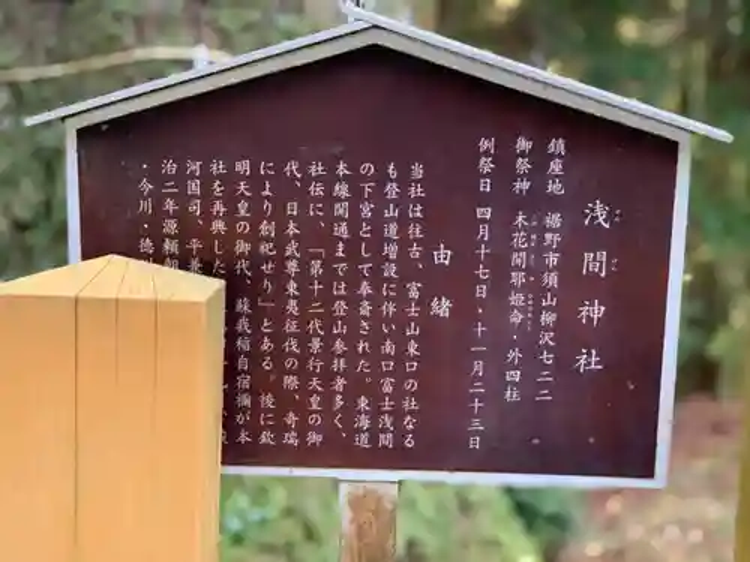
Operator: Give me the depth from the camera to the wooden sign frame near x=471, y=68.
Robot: about 221.0 cm
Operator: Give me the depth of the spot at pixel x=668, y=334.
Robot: about 227.1 cm
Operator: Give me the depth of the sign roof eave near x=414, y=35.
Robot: about 218.0 cm
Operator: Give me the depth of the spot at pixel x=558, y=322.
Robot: about 227.6 cm
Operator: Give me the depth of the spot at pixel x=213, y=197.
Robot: about 227.6 cm
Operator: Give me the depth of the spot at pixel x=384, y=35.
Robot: about 220.2 cm
